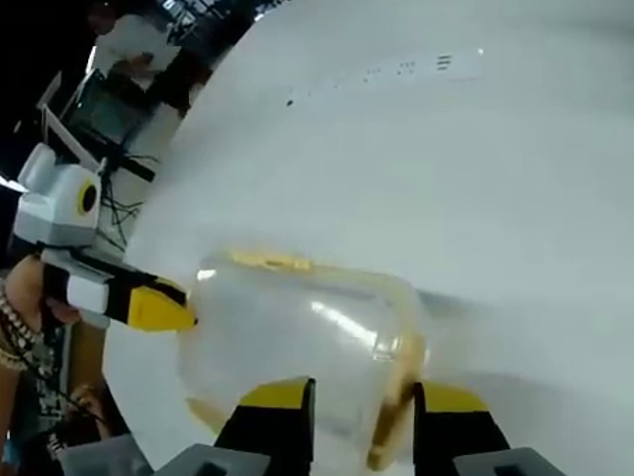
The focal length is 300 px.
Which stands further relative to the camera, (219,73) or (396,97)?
(219,73)

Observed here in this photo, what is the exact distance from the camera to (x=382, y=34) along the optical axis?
12.85 inches

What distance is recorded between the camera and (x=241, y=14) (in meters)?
3.69

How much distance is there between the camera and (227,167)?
1.340ft

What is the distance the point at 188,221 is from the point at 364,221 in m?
0.31

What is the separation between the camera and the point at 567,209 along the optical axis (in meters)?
0.14

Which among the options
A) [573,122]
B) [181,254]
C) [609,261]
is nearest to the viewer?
[609,261]

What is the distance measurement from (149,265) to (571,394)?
591mm

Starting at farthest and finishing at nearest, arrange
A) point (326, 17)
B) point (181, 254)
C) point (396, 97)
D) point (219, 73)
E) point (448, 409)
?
point (219, 73)
point (326, 17)
point (181, 254)
point (396, 97)
point (448, 409)

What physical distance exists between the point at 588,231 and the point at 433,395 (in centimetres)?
14.5

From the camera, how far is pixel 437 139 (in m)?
0.21

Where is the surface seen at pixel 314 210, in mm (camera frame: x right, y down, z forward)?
(-3, -24, 265)

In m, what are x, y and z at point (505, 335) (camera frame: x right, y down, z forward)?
(0.107, 0.056, 0.139)

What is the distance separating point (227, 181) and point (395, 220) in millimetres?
263

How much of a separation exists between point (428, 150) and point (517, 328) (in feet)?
0.49

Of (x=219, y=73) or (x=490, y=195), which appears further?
(x=219, y=73)

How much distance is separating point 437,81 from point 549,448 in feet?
1.00

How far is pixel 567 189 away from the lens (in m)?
0.14

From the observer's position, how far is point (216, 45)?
4.04m

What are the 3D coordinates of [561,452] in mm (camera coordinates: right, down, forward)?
(131, 121, 88)

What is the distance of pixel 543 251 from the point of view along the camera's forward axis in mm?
140

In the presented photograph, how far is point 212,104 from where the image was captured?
60.9 centimetres

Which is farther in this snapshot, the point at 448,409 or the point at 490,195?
the point at 490,195
